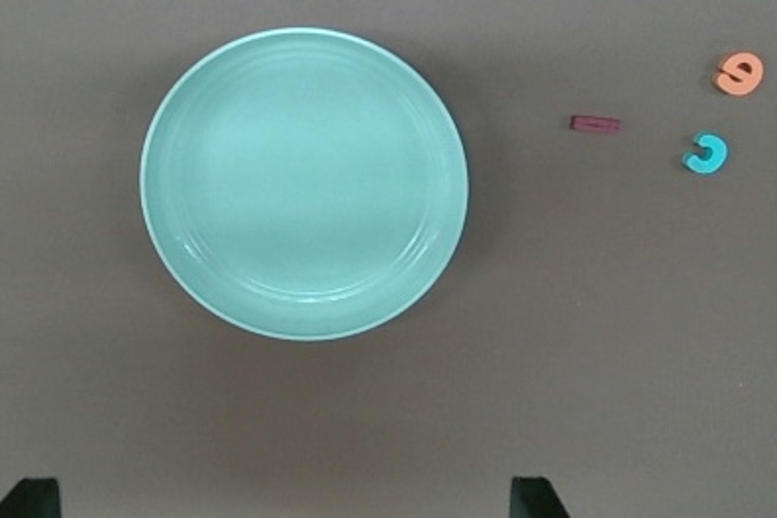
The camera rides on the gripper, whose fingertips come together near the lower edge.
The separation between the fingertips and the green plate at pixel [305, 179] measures 32.2 centimeters.
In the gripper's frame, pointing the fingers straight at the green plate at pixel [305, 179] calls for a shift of 0.9 centimeters to the left and 5.2 centimeters up.
